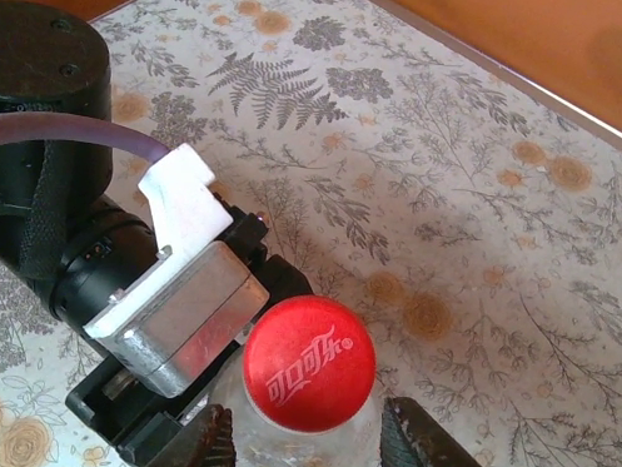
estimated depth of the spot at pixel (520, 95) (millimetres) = 507
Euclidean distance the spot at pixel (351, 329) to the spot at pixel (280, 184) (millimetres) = 348
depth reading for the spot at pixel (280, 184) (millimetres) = 445
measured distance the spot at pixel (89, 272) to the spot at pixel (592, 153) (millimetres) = 454
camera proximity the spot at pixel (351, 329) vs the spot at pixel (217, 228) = spot at pixel (351, 329)
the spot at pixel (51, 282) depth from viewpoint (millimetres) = 203
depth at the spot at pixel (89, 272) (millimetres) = 203
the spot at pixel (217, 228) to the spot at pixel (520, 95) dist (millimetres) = 453
